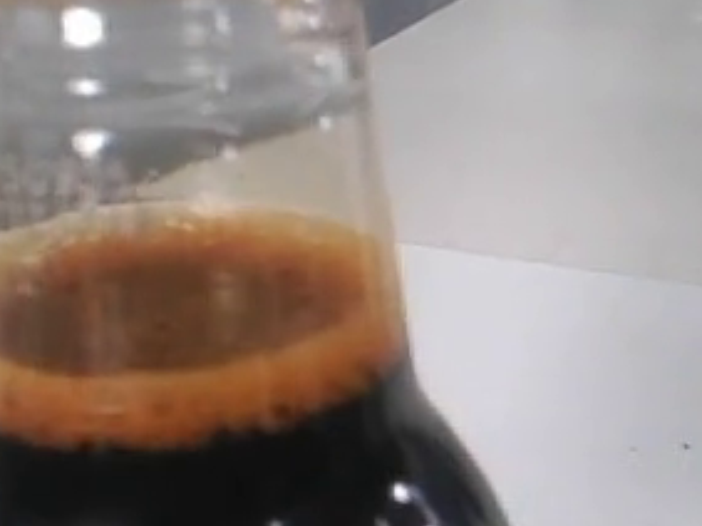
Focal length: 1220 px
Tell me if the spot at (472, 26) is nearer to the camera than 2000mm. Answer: Yes
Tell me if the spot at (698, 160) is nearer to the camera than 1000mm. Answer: Yes
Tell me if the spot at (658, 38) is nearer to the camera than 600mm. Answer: No
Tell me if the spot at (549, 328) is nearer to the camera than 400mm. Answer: No
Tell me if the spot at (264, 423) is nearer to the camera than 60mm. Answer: No
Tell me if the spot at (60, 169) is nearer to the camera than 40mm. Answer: No
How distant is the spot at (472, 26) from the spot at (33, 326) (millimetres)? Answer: Around 1198mm
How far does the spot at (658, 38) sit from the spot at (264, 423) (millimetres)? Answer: Around 1150mm
